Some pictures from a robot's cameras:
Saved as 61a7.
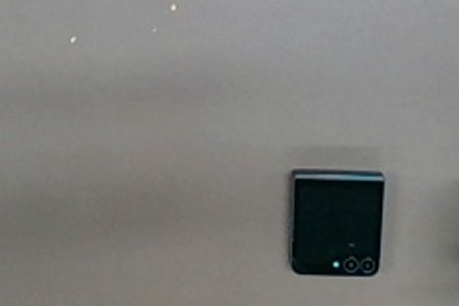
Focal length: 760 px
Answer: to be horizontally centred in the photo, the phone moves left.
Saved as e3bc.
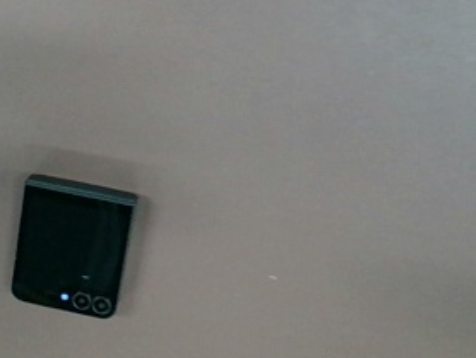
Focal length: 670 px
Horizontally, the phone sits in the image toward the left.
